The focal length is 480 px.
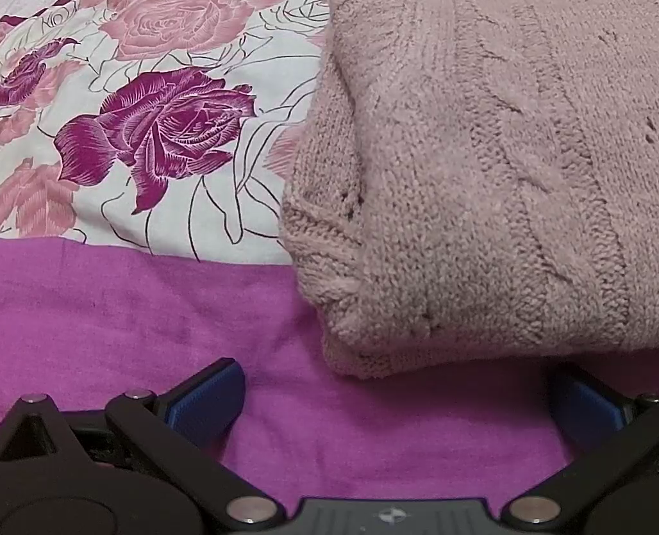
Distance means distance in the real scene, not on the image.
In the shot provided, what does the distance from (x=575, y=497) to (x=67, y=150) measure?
0.22 metres

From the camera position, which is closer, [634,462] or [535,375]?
[634,462]

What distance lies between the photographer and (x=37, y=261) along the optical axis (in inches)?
6.36

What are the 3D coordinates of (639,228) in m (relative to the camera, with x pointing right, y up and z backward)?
(0.078, 0.010, -0.103)

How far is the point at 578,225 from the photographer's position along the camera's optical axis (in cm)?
10.5

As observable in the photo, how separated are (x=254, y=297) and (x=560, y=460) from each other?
10.2cm

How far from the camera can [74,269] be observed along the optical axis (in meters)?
0.16

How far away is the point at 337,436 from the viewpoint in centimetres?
12.4

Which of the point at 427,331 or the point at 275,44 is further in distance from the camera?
the point at 275,44

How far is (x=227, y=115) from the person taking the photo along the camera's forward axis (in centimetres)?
19.5

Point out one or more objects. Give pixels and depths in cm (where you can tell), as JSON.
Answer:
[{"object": "bedspread", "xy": [74, 315], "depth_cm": 14.9}, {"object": "dusty-pink cable-knit sweater", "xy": [588, 141]}]

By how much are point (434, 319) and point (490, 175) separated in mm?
37

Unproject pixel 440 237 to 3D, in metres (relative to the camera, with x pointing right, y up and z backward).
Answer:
(0.024, 0.007, -0.103)

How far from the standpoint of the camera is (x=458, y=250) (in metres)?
0.10

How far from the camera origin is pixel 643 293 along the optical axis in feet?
0.33

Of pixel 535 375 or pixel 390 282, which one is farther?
pixel 535 375

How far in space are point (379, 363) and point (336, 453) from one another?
2.8 cm

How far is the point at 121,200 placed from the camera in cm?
17.6
